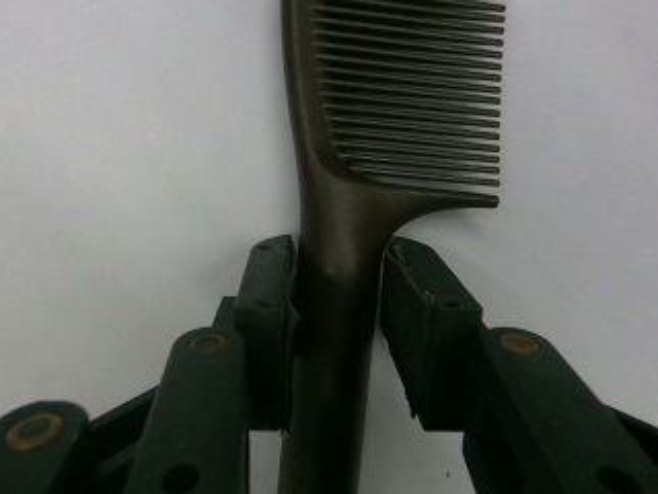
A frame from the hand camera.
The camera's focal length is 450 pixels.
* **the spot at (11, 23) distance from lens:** 9.5 centimetres
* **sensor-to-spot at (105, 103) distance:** 10.0 centimetres
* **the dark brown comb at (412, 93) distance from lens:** 8.5 centimetres
